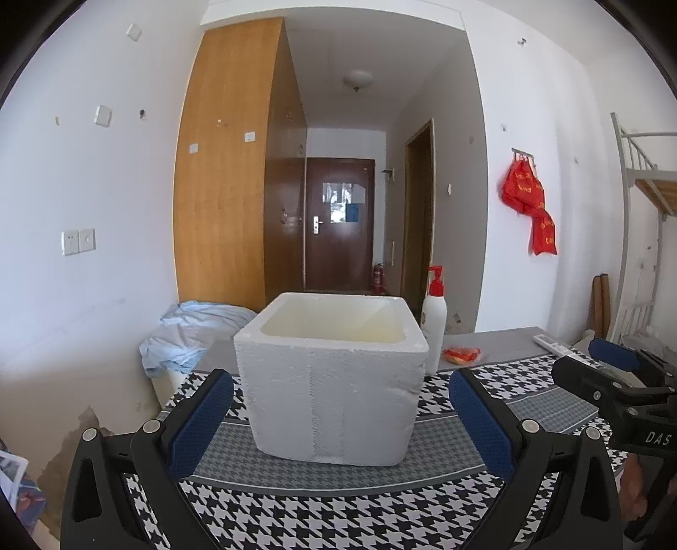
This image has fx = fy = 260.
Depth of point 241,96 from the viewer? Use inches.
~44.2 in

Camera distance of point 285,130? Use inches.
~67.7 in

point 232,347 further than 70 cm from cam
no

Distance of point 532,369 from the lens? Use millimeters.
~430 mm

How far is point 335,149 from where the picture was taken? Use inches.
~138.7 in

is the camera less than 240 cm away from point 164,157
yes

